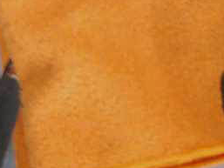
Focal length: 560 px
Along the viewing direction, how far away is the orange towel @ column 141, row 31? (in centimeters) 26.8 cm
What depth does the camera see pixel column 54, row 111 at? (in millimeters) 269 mm
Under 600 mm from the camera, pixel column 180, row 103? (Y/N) Y
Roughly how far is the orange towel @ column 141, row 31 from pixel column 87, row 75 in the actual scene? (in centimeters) 3.4 cm
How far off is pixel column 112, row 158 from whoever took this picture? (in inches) 10.5 in
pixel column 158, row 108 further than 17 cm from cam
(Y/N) Y
